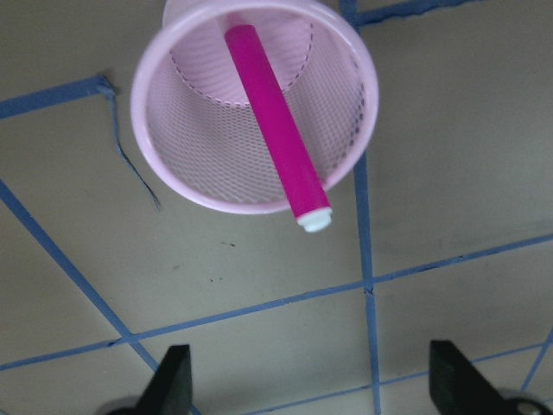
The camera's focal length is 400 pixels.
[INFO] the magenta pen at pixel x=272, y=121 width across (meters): 0.014
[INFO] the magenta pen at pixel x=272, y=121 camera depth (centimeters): 15.9
